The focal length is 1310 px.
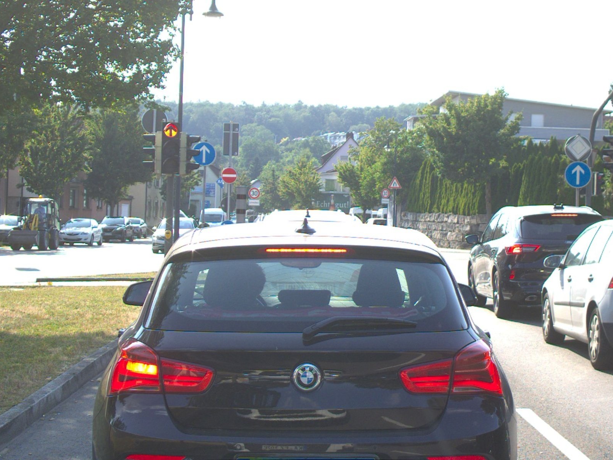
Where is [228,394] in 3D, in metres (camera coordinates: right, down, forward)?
(-0.29, 0.61, 4.93)

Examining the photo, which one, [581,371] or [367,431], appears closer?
[367,431]

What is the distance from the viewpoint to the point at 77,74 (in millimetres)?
16896

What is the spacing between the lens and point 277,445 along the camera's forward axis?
4.87 metres

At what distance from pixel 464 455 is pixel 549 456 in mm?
3538

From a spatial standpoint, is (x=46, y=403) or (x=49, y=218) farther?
(x=49, y=218)

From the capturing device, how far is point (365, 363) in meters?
4.90

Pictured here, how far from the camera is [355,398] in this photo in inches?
193

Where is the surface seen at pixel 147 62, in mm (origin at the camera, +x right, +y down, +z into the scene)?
(-2056, -2146, 16959)

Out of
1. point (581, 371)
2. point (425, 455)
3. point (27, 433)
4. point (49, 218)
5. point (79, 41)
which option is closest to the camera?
point (425, 455)

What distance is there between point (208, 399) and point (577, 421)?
5.27 meters

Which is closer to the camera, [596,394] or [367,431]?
[367,431]

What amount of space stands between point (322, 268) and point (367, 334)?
51 cm

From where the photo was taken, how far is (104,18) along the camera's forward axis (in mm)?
16564

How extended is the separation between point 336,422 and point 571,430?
4691mm

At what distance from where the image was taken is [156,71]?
17183mm

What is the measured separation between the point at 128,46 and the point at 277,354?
11.8 m

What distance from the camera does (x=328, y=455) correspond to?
475 cm

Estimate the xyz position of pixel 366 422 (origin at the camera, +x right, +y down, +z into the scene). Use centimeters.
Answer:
(22, 71, 487)

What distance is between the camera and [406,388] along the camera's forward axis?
4.83 meters

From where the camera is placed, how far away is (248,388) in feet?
16.0

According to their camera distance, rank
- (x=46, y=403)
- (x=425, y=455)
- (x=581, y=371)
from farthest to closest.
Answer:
(x=581, y=371) → (x=46, y=403) → (x=425, y=455)

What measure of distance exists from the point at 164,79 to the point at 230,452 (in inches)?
497
